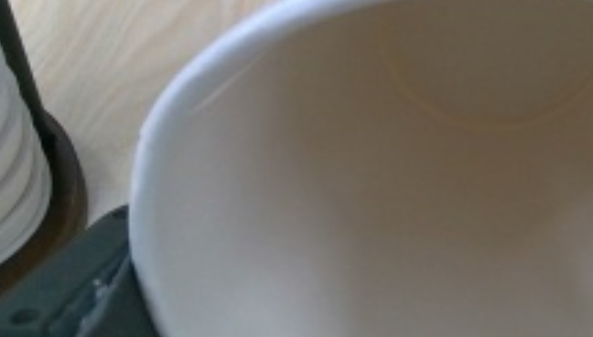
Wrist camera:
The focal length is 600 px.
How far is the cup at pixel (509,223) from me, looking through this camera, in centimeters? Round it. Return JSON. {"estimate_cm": 12}
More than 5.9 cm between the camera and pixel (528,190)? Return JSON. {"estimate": true}
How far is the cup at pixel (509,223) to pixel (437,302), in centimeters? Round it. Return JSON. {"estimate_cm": 3}
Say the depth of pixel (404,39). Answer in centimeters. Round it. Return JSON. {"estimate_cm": 14}
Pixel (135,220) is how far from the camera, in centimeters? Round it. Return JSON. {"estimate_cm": 7}
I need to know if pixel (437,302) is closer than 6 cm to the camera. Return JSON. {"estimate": false}
